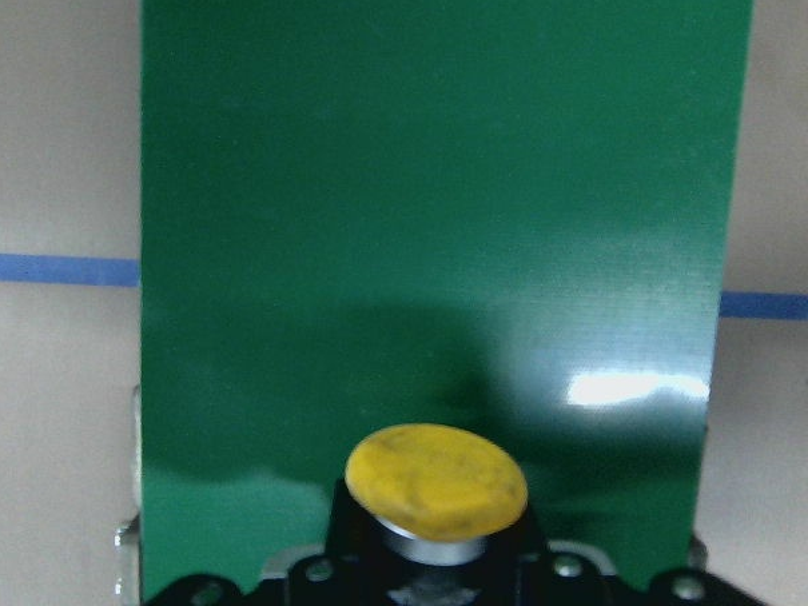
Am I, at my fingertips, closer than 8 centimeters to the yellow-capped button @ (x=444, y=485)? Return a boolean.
true
